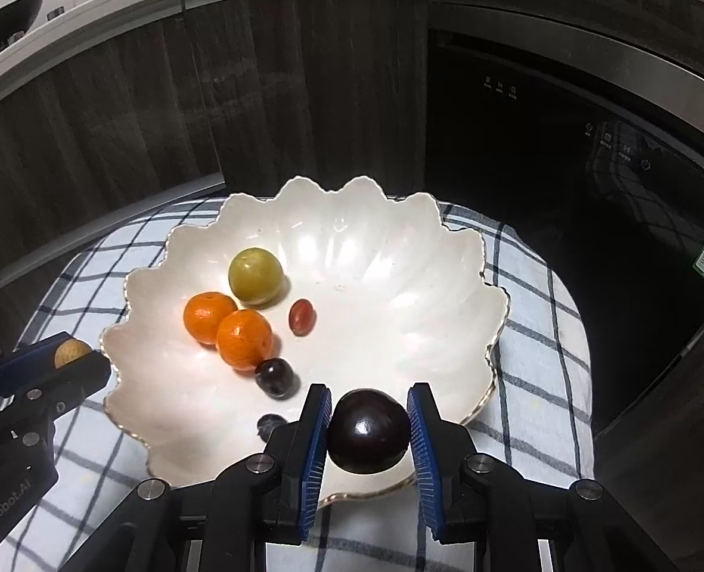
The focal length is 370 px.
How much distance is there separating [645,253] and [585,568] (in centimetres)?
40.1

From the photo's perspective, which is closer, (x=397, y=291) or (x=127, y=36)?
(x=397, y=291)

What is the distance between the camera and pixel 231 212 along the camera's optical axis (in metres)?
0.33

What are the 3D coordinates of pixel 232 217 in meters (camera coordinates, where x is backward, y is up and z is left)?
(-0.329, 0.064, 0.113)

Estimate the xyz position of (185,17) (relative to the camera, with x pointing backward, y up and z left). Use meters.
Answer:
(-0.415, 0.418, 0.264)

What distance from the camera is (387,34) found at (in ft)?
1.81

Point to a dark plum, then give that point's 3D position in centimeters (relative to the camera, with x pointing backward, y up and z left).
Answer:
(368, 440), at (-10.2, -4.5, -0.4)

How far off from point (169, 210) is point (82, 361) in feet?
1.24

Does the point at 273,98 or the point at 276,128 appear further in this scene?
the point at 276,128

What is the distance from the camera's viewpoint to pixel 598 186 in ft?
1.15

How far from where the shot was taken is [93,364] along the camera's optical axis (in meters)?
0.14

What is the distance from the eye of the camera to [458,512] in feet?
0.20

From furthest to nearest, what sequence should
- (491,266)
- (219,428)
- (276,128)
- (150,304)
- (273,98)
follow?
(276,128) > (273,98) > (491,266) > (150,304) > (219,428)

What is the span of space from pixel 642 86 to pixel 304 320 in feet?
1.28

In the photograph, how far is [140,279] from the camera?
272 mm

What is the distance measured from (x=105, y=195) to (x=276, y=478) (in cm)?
68.5

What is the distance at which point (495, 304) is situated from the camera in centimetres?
21.4

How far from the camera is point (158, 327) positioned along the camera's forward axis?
0.893 ft
